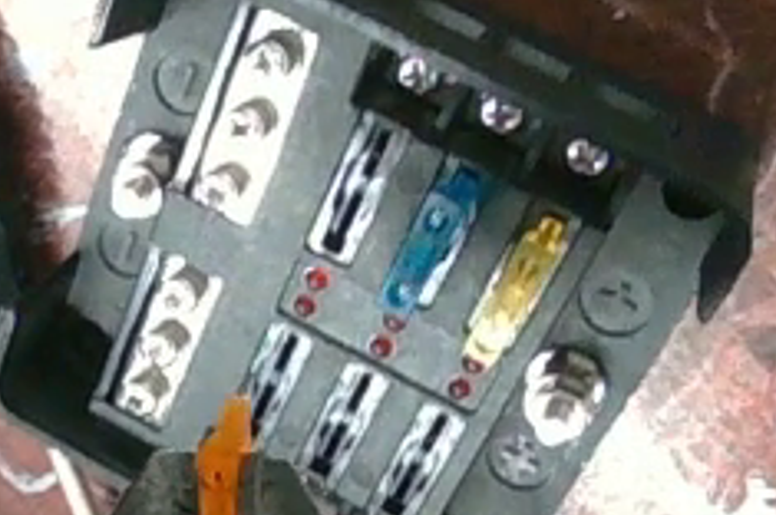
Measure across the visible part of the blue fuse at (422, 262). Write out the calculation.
Actual span: about 2.2 cm
Edges: (397, 314), (469, 170)
Span in the image = sqrt((469 - 397)^2 + (314 - 170)^2) = 161 px
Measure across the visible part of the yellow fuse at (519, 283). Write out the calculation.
Actual span: about 2.2 cm
Edges: (474, 362), (556, 219)
Span in the image = sqrt((556 - 474)^2 + (362 - 219)^2) = 165 px
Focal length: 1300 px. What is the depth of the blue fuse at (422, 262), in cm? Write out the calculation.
Depth = focal length * actual span / span in the image = 1300 * 2.2 / 161 = 17.8 cm
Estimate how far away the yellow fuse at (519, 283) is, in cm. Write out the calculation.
Depth = focal length * actual span / span in the image = 1300 * 2.2 / 165 = 17.3 cm
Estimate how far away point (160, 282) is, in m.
0.193
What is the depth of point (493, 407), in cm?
18.2
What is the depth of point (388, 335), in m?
0.183
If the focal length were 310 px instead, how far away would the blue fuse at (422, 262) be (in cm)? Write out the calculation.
Depth = focal length * actual span / span in the image = 310 * 2.2 / 161 = 4.2 cm
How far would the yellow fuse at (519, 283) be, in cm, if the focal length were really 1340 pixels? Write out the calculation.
Depth = focal length * actual span / span in the image = 1340 * 2.2 / 165 = 17.9 cm
